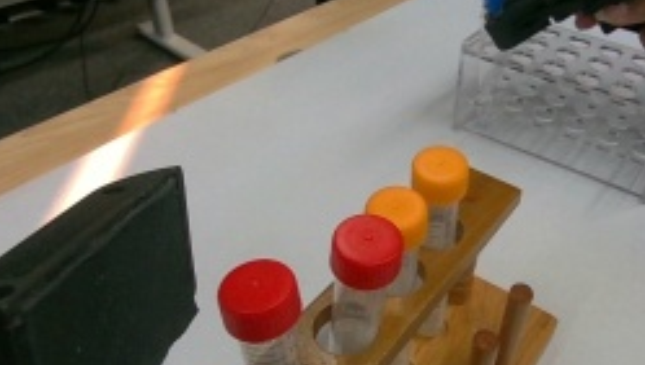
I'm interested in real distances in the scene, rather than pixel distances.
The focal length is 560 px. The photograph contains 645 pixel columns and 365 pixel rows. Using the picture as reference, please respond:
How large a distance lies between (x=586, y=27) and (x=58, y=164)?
15.58 inches

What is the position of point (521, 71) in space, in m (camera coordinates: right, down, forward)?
(0.136, -0.076, 0.367)

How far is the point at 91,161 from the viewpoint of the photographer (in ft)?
1.382

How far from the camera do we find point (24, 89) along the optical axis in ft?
5.793

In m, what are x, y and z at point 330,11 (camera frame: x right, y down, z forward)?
(0.011, -0.201, 0.663)

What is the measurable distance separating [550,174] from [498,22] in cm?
11.4

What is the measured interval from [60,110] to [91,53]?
0.331m

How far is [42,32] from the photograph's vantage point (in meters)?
2.043

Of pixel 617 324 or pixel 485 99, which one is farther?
pixel 485 99

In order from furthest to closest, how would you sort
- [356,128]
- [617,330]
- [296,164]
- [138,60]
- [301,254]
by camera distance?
[138,60] → [356,128] → [296,164] → [301,254] → [617,330]

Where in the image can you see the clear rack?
[576, 102]

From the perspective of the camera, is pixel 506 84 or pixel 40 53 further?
pixel 40 53

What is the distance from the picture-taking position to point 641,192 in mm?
352

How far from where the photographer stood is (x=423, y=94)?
0.473 metres

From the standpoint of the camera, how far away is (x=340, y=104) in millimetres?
466

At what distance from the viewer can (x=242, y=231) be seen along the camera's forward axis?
0.359m

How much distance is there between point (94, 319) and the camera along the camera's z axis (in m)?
0.069

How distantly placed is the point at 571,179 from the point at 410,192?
0.239 meters
